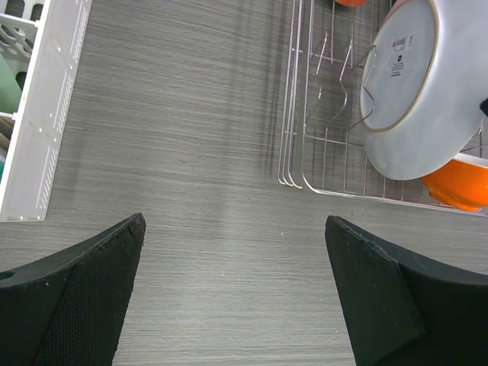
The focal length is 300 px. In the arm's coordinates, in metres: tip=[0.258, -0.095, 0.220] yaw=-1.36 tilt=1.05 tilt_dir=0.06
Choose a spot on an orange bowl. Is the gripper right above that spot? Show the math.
Orange bowl: pixel (458, 184)
Spot straight below the gripper: (194, 226)
Gap right in the picture ≈ 0.294 m
Gap up in the picture ≈ 0.046 m
Picture right, in the arm's axes = (cos(yaw), sin(yaw)) = (cos(-1.36), sin(-1.36)) = (0.209, -0.978)
Picture up, in the arm's axes = (-sin(yaw), cos(yaw)) = (0.978, 0.209)
Move = gap right × picture right + gap up × picture up = 0.294 × (0.209, -0.978) + 0.046 × (0.978, 0.209) = (0.106, -0.278) m
New position = tip + move = (0.258, -0.095) + (0.106, -0.278) = (0.364, -0.373) m
Length of the move = √(0.106² + (-0.278)²) = 0.298 m
Lined up (within 0.02 m)? 0.298 ≥ 0.02, so no
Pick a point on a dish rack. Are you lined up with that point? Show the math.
Dish rack: pixel (322, 160)
Spot straight below the gripper: (194, 226)
Gap right in the picture ≈ 0.167 m
Gap up in the picture ≈ 0.086 m
Picture right, in the arm's axes = (cos(yaw), sin(yaw)) = (cos(-1.36), sin(-1.36)) = (0.209, -0.978)
Picture up, in the arm's axes = (-sin(yaw), cos(yaw)) = (0.978, 0.209)
Move = gap right × picture right + gap up × picture up = 0.167 × (0.209, -0.978) + 0.086 × (0.978, 0.209) = (0.119, -0.145) m
New position = tip + move = (0.258, -0.095) + (0.119, -0.145) = (0.377, -0.240) m
Length of the move = √(0.119² + (-0.145)²) = 0.188 m
Lined up (within 0.02 m)? 0.188 ≥ 0.02, so no
